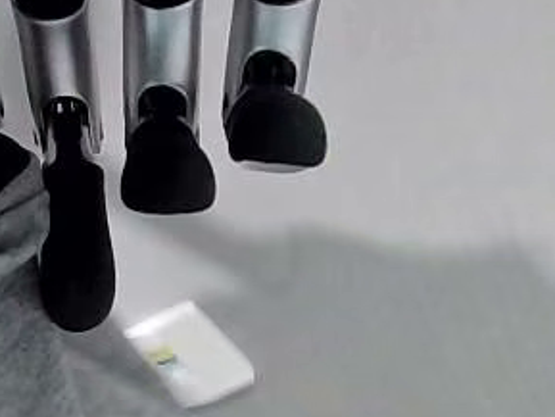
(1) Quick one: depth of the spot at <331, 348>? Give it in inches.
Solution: About 19.8 in.
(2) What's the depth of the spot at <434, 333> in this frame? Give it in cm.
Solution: About 50.4 cm.
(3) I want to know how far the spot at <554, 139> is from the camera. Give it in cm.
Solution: About 43.8 cm.
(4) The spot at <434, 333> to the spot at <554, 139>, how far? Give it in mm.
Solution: About 165 mm.
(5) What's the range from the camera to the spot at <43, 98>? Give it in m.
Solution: About 0.126 m.
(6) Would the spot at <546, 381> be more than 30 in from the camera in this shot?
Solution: Nope.
